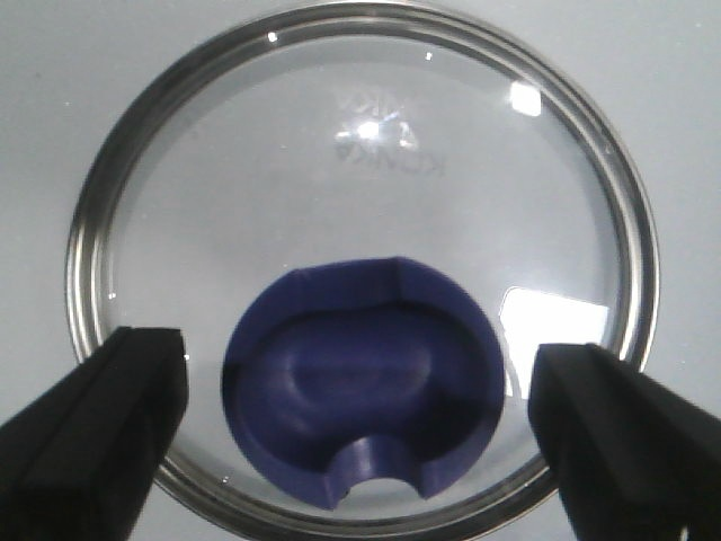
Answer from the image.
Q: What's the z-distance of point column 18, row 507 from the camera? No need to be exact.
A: Approx. 3 in.
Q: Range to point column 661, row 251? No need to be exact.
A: Approx. 6 in.
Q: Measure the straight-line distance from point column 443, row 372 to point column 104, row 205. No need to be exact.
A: Approx. 4 in.
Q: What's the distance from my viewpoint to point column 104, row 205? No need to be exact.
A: Approx. 6 in.
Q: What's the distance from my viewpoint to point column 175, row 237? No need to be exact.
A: Approx. 6 in.
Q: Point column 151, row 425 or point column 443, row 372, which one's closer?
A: Point column 151, row 425.
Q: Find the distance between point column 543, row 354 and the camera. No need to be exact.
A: Approx. 5 in.
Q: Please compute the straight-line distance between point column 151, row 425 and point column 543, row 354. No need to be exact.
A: Approx. 4 in.
